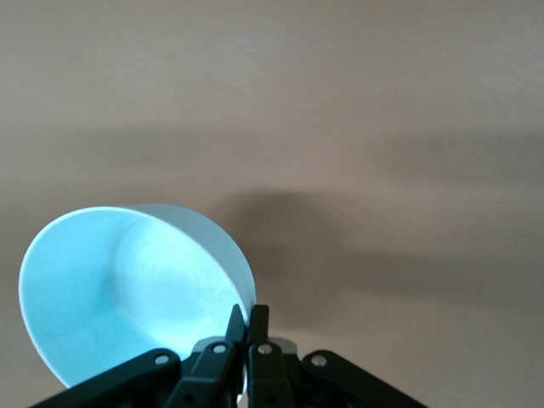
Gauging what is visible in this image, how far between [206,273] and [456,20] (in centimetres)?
20.5

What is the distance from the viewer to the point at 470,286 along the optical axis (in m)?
0.233

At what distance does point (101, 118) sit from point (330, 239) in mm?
199

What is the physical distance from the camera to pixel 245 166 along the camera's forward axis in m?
0.241

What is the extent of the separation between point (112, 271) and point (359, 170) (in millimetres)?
169

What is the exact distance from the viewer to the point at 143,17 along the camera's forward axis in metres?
0.224

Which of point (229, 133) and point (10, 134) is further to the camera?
point (10, 134)

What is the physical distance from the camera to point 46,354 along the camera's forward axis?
16.3cm

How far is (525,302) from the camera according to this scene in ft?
0.749

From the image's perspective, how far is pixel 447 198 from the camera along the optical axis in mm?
219

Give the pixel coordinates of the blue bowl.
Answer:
[128,297]

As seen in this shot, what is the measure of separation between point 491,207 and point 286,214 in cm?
13.7

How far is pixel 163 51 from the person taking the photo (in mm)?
229

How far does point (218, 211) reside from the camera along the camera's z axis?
256 millimetres

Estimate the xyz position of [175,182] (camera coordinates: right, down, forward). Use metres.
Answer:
(-0.077, -0.018, 0.257)

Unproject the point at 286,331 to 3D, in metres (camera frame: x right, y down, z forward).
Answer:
(0.011, 0.106, 0.275)

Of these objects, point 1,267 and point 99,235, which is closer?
point 99,235

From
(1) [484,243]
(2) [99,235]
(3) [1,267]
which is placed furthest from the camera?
(3) [1,267]
